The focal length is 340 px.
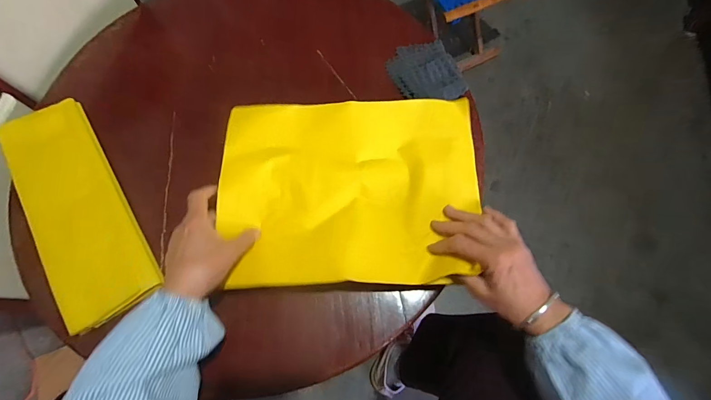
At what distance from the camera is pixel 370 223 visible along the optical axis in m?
0.462

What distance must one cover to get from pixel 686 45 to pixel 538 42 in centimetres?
60.4

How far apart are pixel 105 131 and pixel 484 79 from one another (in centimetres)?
111.0

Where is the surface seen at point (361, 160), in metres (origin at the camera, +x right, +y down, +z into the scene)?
(0.008, -0.057, 0.490)

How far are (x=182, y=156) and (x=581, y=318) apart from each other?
57.7 cm

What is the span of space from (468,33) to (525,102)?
0.342 metres

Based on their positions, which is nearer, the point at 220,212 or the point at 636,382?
the point at 636,382

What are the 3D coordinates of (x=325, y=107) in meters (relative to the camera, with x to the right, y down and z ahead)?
(-0.044, -0.138, 0.500)

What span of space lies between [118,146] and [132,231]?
16.1 cm

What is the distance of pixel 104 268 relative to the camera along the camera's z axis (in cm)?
44.9

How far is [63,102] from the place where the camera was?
0.549 metres

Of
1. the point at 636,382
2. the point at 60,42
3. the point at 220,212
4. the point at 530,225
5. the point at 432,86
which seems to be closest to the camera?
the point at 636,382

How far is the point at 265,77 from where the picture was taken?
1.930ft

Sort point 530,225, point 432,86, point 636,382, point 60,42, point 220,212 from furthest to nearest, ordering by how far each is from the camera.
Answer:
1. point 530,225
2. point 60,42
3. point 432,86
4. point 220,212
5. point 636,382

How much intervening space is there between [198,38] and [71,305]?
0.479 meters

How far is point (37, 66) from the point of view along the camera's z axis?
24.65 inches

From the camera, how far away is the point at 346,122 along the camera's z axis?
1.647 ft

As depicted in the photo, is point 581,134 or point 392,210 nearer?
point 392,210

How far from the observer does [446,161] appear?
484mm

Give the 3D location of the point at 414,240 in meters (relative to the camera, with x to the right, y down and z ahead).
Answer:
(0.079, 0.055, 0.455)

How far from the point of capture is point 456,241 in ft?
1.335

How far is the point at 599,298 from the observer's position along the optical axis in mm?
1112

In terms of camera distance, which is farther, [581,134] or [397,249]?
[581,134]
